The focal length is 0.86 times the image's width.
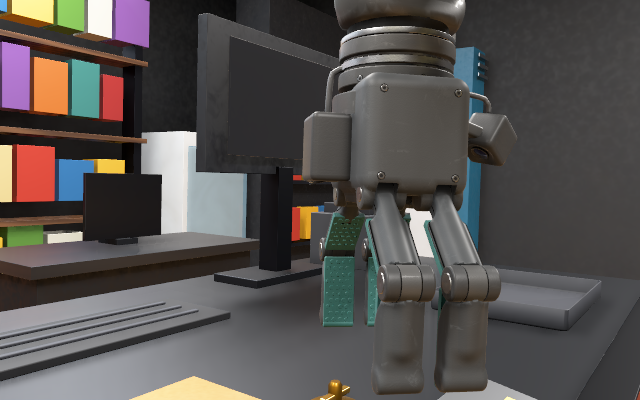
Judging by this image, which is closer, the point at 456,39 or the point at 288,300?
the point at 288,300

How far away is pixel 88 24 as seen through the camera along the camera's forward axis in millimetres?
3304

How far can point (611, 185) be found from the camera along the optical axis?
4.205 m

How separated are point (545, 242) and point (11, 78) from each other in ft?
12.824

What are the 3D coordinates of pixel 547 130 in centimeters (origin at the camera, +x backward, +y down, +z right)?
(-446.0, -55.8, 182.5)

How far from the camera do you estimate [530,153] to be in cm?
453.8

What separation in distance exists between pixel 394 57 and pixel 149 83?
192.76 inches

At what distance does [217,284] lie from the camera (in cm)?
132.1

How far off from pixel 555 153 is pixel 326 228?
11.069 ft

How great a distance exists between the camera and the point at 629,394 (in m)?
0.573

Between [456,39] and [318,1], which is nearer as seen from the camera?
[456,39]

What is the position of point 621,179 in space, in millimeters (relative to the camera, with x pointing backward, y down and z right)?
(-4166, -154, 2260)

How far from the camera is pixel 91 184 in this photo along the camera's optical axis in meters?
2.596

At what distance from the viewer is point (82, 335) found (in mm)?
821

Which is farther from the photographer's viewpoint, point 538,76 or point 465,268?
point 538,76

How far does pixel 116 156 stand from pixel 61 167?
1417mm

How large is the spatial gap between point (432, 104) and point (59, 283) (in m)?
2.226

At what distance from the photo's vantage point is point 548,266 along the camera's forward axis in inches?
176.13

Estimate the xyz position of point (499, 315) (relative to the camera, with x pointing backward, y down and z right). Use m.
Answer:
(-1.041, 0.216, 0.336)

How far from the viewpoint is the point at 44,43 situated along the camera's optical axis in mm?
3072

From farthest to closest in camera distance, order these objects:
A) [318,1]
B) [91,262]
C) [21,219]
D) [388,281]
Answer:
[318,1] > [21,219] > [91,262] > [388,281]

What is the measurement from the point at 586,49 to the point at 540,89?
0.433 meters

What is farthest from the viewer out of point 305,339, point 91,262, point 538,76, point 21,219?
point 538,76
